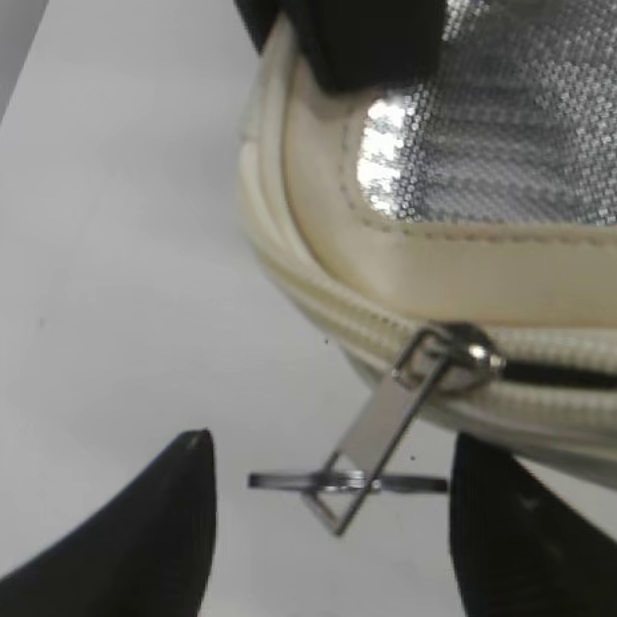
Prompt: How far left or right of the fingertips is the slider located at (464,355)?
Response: Right: 0.6 in.

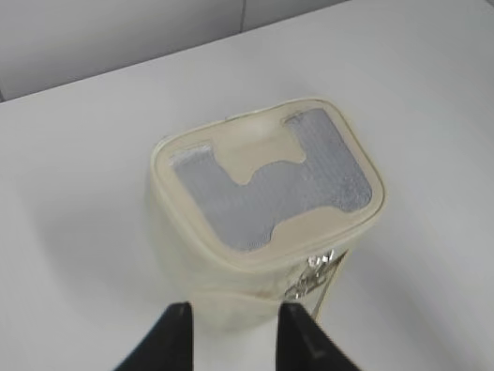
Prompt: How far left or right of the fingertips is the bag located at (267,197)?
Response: Right: 1.1 in.

